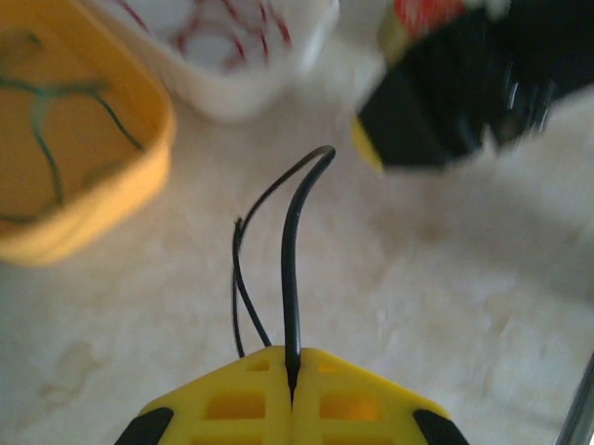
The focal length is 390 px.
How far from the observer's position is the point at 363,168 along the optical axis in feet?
1.104

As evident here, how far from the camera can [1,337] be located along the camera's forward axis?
23.8 centimetres

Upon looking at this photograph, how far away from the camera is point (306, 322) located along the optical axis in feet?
0.896

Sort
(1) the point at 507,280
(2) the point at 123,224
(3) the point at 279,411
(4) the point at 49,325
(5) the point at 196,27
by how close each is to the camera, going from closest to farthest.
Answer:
(3) the point at 279,411
(4) the point at 49,325
(2) the point at 123,224
(1) the point at 507,280
(5) the point at 196,27

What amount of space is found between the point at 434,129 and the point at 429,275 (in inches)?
5.99

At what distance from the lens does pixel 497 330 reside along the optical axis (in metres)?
0.292

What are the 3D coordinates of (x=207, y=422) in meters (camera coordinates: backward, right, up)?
(-0.060, -0.014, -0.032)

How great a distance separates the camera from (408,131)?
0.191 meters

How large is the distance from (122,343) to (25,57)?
0.862ft

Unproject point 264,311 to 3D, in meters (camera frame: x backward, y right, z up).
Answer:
(-0.272, -0.023, -0.063)

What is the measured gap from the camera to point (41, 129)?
0.300m

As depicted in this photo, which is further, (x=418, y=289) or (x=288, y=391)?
(x=418, y=289)

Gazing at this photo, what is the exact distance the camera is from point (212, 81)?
0.271 m

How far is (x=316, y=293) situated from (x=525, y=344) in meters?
0.165

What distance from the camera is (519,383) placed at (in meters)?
0.278

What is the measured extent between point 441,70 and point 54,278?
10.61 inches

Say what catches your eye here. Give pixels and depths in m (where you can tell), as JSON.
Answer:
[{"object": "white tray", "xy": [237, 91], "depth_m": 0.287}, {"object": "red cable", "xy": [182, 40]}, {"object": "thin black cable", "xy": [290, 284]}, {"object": "green cable", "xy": [53, 164]}, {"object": "orange tray", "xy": [145, 163], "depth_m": 0.235}]

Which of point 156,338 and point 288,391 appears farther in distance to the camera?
point 156,338
